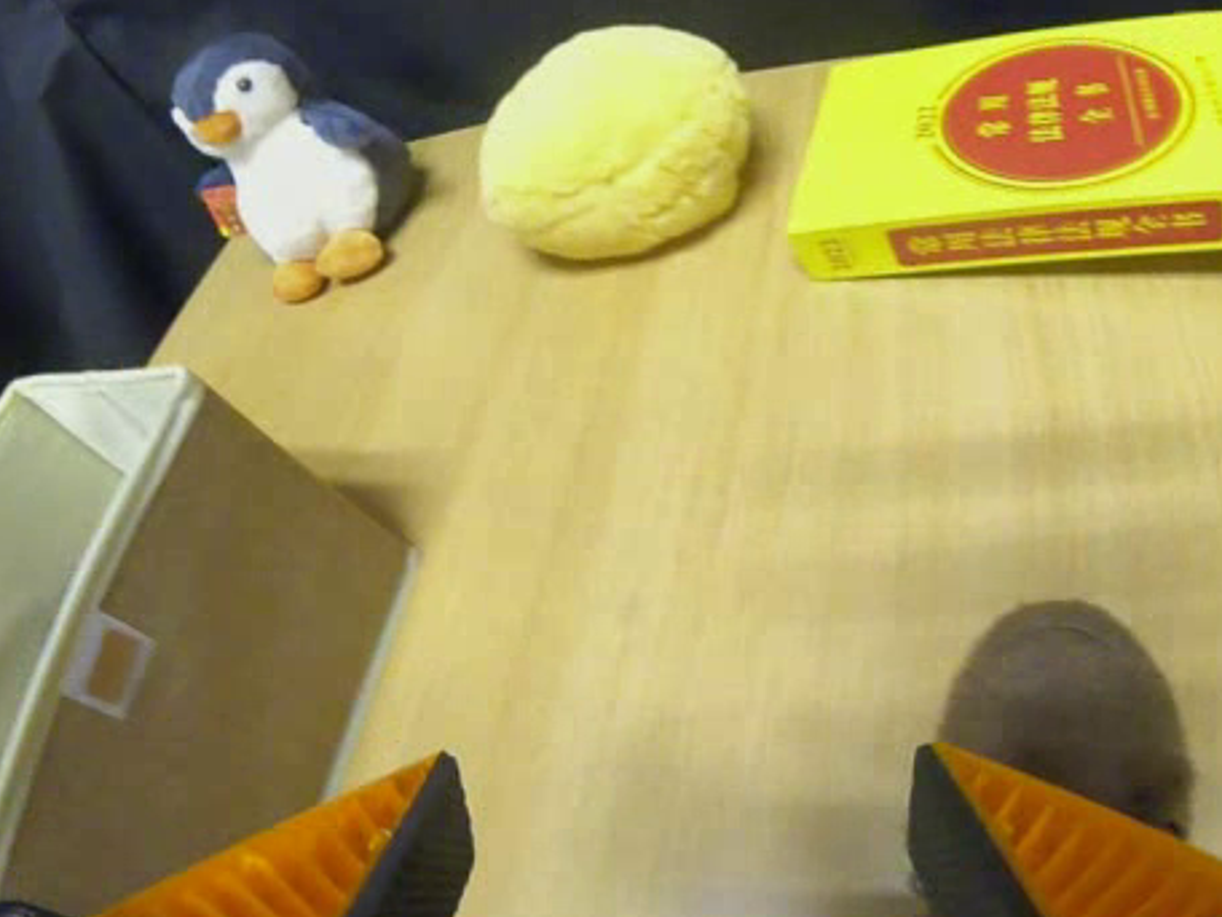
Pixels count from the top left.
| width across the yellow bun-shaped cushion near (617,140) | 14.9 cm. |
